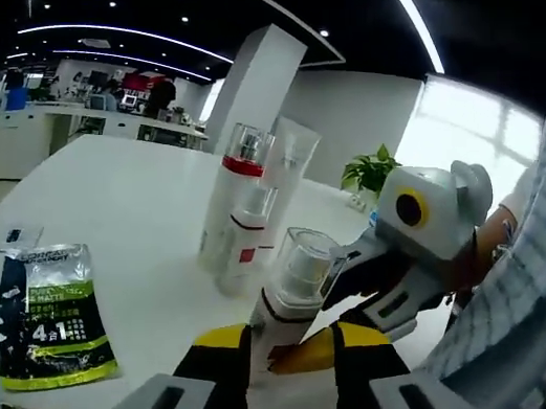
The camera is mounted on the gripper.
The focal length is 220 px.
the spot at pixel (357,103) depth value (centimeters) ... 271
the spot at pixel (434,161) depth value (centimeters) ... 193
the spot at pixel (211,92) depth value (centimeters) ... 480
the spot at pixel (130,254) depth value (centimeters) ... 21
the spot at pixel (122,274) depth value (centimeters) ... 17
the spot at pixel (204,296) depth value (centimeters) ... 20
